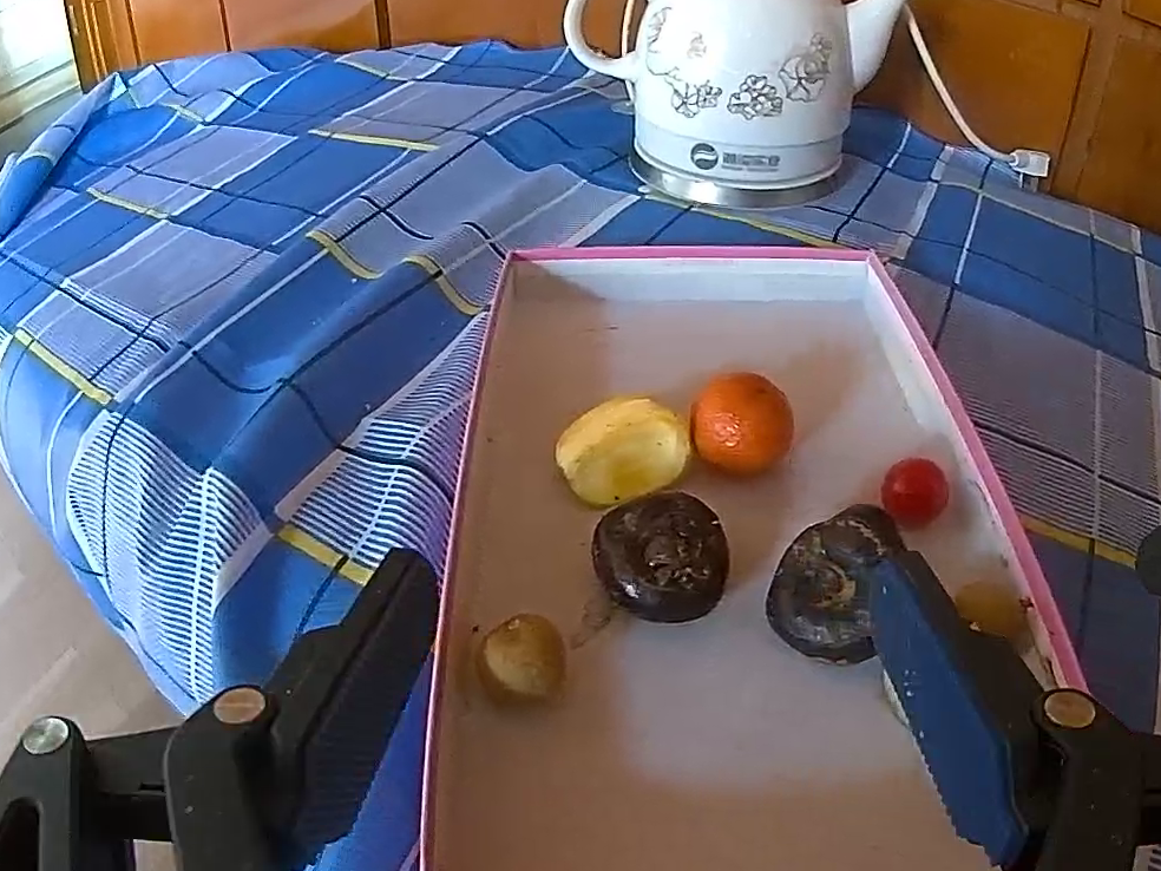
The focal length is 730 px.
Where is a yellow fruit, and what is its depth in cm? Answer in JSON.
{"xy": [622, 450], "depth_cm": 26.2}
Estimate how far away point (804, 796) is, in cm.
18.1
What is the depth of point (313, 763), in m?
0.07
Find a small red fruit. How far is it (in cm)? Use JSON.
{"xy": [916, 491], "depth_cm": 24.9}
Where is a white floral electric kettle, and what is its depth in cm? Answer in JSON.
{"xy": [736, 83], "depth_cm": 41.2}
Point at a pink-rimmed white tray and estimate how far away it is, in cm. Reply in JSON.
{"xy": [963, 421], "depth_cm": 26.6}
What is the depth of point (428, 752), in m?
0.16
